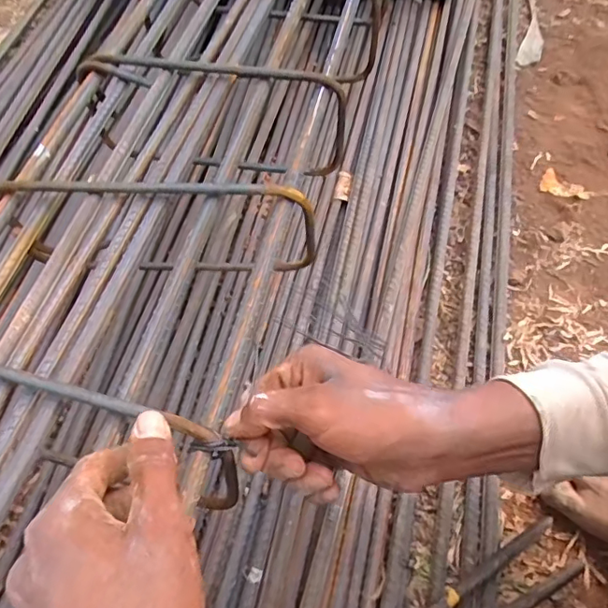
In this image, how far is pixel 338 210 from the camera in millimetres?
676

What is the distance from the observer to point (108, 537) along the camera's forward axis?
8.39 inches

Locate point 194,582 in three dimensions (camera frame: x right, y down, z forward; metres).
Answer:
(-0.044, 0.110, 0.212)

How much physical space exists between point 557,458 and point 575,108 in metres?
0.710

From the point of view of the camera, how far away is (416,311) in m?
0.619

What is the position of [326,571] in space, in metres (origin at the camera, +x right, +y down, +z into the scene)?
(0.020, 0.230, 0.460)

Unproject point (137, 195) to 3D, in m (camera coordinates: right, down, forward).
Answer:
(-0.121, -0.080, 0.391)

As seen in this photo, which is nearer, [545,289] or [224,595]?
[224,595]

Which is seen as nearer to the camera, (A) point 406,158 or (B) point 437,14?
(A) point 406,158

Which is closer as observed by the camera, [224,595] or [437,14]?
[224,595]

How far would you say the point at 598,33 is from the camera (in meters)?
0.909

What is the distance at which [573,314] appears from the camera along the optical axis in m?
0.637

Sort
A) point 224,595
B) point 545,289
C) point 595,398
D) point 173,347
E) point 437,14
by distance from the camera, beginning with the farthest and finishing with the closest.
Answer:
point 437,14 > point 545,289 > point 173,347 > point 224,595 > point 595,398

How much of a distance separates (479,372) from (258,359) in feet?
0.811

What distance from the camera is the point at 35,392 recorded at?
1.044 ft

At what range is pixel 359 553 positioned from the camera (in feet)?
1.587

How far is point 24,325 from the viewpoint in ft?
1.116

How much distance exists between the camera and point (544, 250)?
0.684m

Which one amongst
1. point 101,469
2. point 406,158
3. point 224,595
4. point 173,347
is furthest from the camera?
point 406,158

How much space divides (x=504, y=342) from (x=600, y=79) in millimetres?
535

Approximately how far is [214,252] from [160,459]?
417 mm

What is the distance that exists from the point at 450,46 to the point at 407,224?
0.404 meters

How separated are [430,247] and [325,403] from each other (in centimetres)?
44.2
